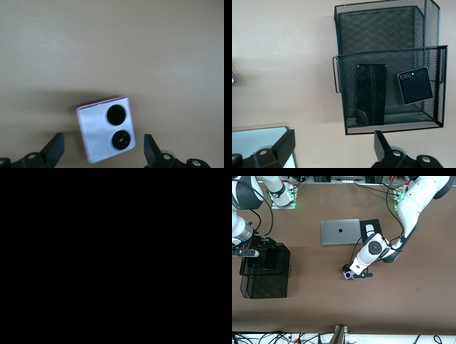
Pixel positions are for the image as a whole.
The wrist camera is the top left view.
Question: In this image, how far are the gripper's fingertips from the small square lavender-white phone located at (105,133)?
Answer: 8 millimeters

